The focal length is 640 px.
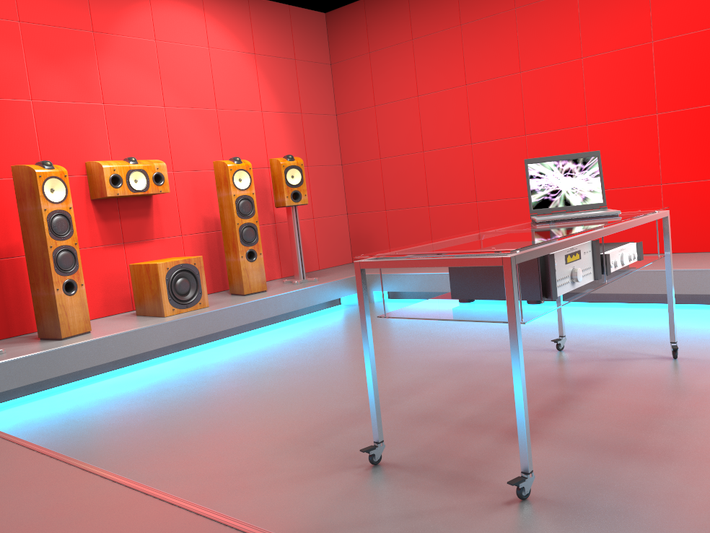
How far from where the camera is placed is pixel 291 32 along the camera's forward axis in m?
5.98

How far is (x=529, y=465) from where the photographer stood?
1.76m

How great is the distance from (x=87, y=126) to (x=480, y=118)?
10.1 ft

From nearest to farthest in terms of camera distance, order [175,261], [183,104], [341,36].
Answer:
[175,261]
[183,104]
[341,36]

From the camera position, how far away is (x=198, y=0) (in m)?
5.20

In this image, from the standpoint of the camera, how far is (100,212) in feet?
14.9

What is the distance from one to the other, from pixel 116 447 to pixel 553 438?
5.49 feet

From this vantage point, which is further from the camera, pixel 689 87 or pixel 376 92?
pixel 376 92

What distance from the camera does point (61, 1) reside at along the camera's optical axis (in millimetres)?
4345

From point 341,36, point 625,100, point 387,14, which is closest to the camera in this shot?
point 625,100

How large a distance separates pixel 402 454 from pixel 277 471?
0.43 metres

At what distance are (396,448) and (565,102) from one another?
11.9 ft

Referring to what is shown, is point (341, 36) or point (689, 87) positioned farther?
point (341, 36)

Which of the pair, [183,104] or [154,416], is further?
[183,104]

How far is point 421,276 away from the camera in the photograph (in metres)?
5.08

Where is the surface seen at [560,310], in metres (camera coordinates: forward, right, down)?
(3.24, 1.04, 0.22)

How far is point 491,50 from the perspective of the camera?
208 inches

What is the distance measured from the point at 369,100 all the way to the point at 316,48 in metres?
0.74

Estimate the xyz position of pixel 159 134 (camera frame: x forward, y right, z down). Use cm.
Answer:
(490, -150, -101)

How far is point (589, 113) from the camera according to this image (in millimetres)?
4839

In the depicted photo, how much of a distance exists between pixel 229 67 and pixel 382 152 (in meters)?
1.62

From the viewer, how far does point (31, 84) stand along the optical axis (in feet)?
13.7

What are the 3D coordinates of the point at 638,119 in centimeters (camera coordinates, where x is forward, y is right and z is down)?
(462, 205, -106)
